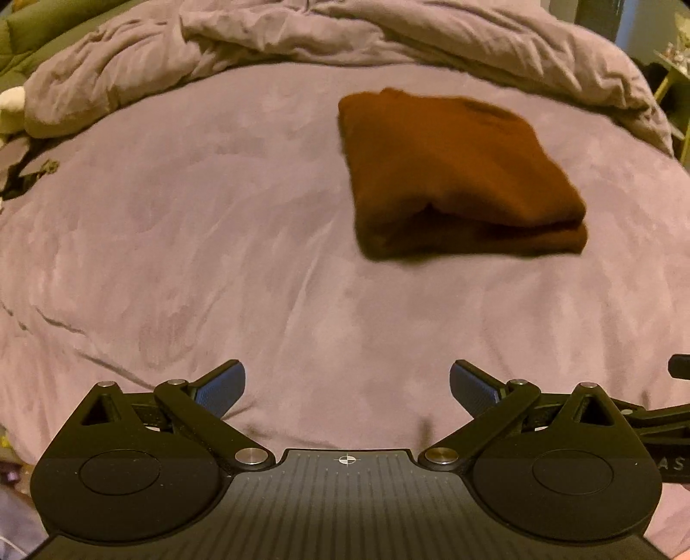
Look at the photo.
measured depth of the point at 213,433 (centimeters):
6.8
nearest to cam (the point at 150,400|the point at 255,29):
point at 150,400
the point at 213,433 distance from the point at 517,61 (centimeters):
68.2
nearest to cam (the point at 221,169|the point at 296,327):
point at 296,327
